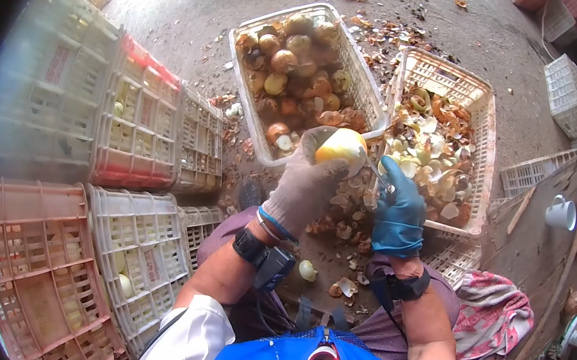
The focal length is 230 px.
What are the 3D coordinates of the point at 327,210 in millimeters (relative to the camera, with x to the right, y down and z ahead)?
(127, 102, 740)

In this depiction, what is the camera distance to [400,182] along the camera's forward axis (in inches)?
11.71

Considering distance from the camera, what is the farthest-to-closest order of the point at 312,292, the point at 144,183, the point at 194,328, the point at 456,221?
the point at 312,292
the point at 456,221
the point at 144,183
the point at 194,328

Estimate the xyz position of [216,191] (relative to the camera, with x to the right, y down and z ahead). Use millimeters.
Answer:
(-267, 40, 816)

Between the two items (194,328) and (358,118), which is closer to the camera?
(194,328)

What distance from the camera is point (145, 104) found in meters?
0.44

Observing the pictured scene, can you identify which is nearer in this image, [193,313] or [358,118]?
[193,313]

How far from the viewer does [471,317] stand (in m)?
0.35

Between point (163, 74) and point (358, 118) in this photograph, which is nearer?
point (163, 74)

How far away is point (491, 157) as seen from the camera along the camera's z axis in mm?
466

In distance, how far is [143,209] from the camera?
423 millimetres

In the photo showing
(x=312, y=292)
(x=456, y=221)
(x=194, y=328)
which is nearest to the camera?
(x=194, y=328)

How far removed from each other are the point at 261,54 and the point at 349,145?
1.715 ft

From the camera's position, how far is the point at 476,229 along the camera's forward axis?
0.46 meters

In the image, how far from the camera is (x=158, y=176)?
0.50m

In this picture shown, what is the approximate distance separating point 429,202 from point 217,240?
56.3 centimetres

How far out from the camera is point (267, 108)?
672 millimetres

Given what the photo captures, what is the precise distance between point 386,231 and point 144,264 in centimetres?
46.3

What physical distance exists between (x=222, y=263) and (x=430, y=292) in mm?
317

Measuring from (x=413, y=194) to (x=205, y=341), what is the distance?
0.33 m

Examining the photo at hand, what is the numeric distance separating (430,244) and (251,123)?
73.0cm

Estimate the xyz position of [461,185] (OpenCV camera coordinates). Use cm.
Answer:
(51.6, 0.6, 54.3)

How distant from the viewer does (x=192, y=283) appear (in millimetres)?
295
